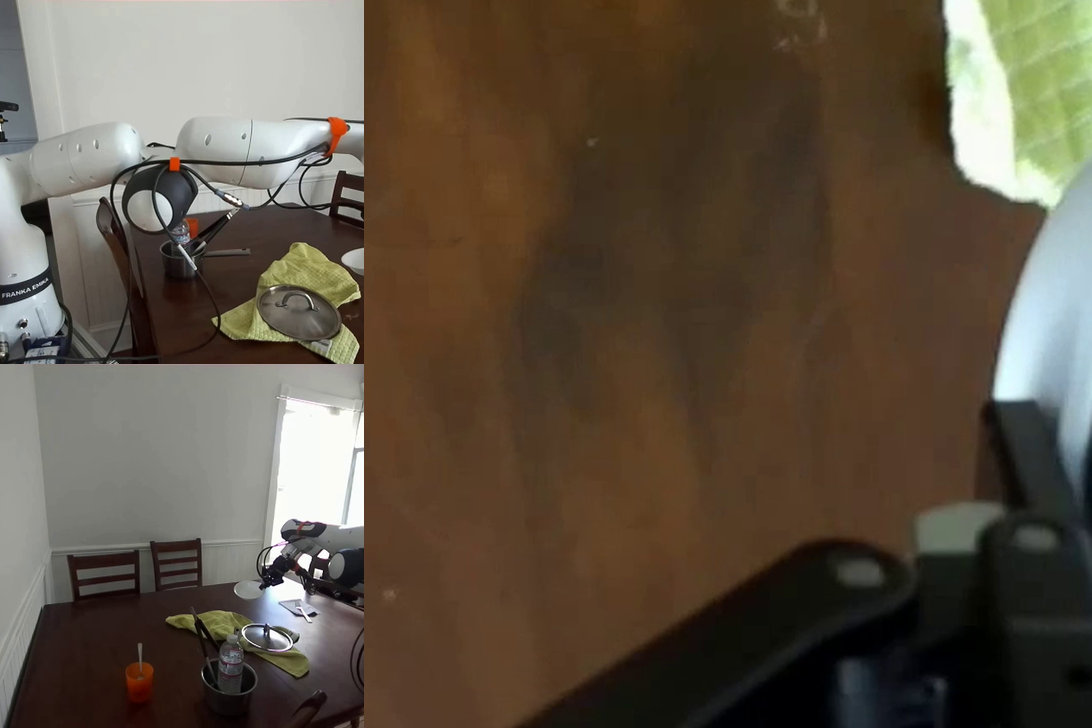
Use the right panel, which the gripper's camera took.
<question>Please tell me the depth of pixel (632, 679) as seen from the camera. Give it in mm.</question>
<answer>105 millimetres</answer>
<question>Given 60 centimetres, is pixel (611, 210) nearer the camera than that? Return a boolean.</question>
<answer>True</answer>
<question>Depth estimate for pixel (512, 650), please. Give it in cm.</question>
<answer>31.6 centimetres</answer>
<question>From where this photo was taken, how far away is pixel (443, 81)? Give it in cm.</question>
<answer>24.6 centimetres</answer>
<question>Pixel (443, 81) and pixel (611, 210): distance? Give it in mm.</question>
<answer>47 millimetres</answer>
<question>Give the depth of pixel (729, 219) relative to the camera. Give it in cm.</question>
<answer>29.3 centimetres</answer>
